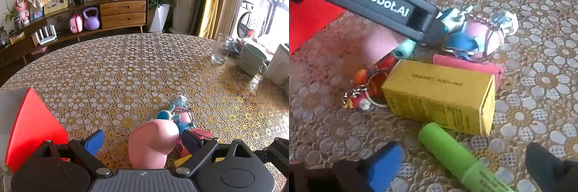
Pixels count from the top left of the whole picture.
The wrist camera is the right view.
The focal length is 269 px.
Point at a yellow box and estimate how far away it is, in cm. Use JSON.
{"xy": [439, 95], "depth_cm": 16.0}
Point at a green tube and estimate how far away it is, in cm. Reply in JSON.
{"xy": [471, 173], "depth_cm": 14.4}
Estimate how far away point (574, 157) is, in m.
0.166
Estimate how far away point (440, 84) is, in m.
0.165
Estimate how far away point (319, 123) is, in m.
0.185
